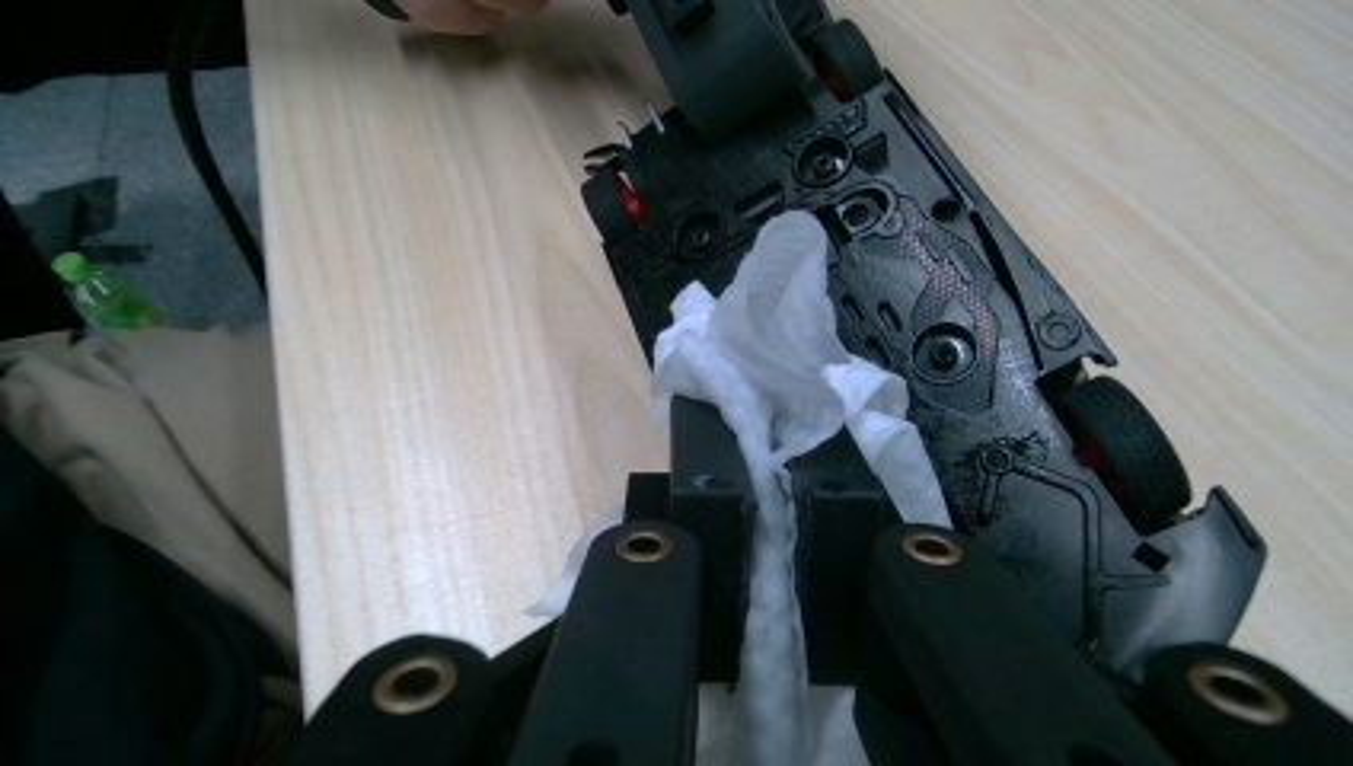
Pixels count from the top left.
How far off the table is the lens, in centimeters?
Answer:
13.0 centimetres.
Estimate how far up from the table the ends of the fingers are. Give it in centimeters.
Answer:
3.4 centimetres.
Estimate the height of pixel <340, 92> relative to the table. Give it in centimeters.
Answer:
0.0 centimetres.
